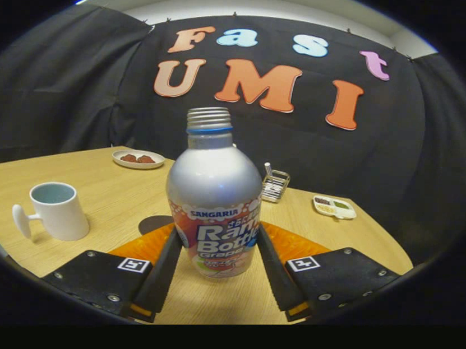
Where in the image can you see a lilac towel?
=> This image doesn't seem to have a lilac towel in it.
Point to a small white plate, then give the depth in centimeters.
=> (138,158), 68 cm
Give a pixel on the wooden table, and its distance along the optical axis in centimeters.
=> (114,198), 38 cm
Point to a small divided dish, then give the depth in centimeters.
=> (334,206), 55 cm
